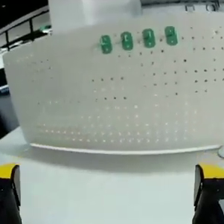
how far past the plate seen at (126, 95) is the spot at pixel (15, 159), depth-wise
Reply in plain English.
Answer: 8.9 cm behind.
how far past the spot at pixel (115, 118) is the spot at pixel (107, 7), depth-wise
Reply in plain English.
Answer: 198.6 cm behind.
In this picture, how far from the camera is the spot at pixel (120, 83)? Reply in plain English.
Answer: The camera is 38.5 cm from the spot at pixel (120, 83).
Estimate how far from the lens the spot at pixel (134, 174) is. Reply in plain English.
Answer: Roughly 37.9 cm from the viewpoint.
What depth does the camera see the spot at pixel (50, 46) at? Reply in plain English.
Answer: Close to 38.9 cm.
